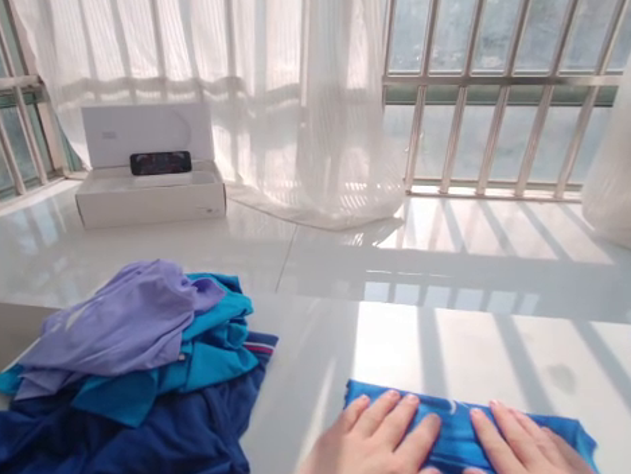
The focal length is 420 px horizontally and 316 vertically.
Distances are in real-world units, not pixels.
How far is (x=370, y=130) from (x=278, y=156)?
0.846 feet

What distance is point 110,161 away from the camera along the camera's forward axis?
1.10 metres

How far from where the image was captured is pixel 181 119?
106.9 centimetres

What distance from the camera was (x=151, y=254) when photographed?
162.5 centimetres

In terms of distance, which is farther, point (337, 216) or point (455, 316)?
point (337, 216)

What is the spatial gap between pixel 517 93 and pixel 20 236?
1.50 metres

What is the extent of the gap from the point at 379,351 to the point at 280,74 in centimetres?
84.6

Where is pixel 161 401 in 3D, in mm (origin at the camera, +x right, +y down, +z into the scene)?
(-146, 202, 423)

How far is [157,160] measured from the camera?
111.3 centimetres

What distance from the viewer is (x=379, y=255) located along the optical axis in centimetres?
143.4

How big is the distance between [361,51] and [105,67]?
2.354 ft

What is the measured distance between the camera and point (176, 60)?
1.00 metres

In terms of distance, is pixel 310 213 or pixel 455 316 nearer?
pixel 455 316

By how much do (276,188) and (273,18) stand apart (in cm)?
57.1

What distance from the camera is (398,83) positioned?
1046mm

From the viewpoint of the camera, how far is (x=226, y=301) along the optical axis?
1.740 feet

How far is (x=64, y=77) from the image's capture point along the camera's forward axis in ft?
3.47

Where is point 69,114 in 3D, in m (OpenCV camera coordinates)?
(-0.731, -0.473, 1.122)

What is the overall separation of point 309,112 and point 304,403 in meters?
0.85

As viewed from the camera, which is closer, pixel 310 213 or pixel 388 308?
pixel 388 308

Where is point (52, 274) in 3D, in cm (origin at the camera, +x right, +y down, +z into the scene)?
(-95.9, 18.2, 149.6)
